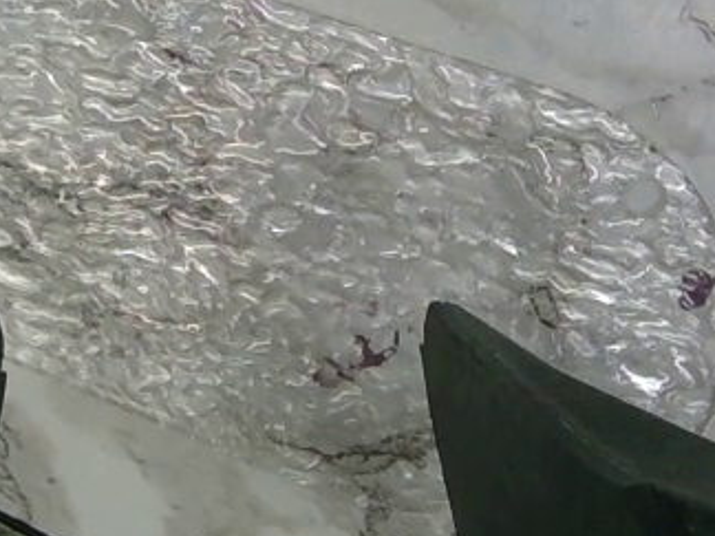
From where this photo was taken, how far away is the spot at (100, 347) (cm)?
roughly 23.7 centimeters
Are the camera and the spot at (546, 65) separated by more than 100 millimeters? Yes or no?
yes
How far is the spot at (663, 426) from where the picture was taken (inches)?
roughly 3.7 inches
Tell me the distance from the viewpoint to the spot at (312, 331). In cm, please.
roughly 22.8 centimeters
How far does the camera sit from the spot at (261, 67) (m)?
roughly 0.214 meters
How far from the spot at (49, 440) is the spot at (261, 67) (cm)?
roughly 12.4 centimeters
